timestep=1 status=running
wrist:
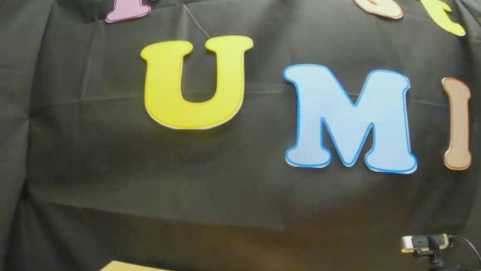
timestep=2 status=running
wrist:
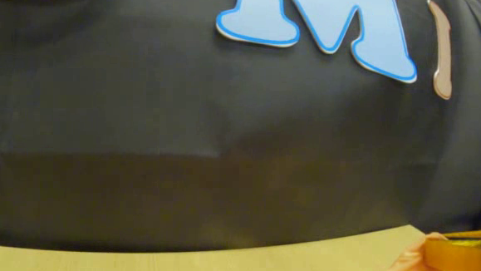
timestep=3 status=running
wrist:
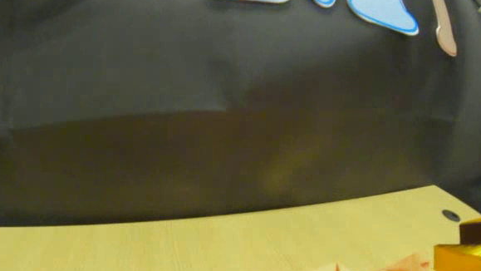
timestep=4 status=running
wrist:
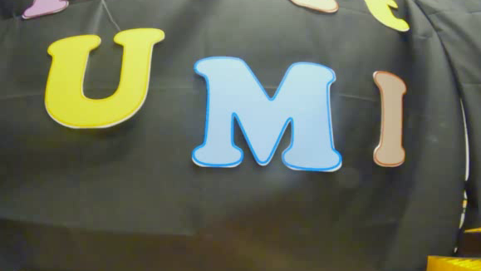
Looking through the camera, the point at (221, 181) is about 0.65m away.
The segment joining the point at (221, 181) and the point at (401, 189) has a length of 0.64m.
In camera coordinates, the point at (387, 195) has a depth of 0.77m.
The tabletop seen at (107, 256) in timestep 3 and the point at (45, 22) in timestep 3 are 0.38m apart.
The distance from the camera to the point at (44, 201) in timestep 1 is 0.77m.
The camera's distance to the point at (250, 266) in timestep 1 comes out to 0.69m.
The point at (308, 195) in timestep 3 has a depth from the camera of 0.45m.
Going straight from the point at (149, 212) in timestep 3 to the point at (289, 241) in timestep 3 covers 0.22m.
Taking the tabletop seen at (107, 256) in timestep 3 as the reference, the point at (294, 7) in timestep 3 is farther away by 0.10m.
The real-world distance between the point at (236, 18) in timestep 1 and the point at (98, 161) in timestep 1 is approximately 0.76m.
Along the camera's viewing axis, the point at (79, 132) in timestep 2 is 0.30m out.
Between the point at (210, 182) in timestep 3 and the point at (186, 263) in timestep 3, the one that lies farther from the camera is the point at (210, 182) in timestep 3.
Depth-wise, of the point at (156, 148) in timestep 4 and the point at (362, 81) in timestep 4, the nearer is the point at (156, 148) in timestep 4.
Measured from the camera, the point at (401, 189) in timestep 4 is 0.79m away.
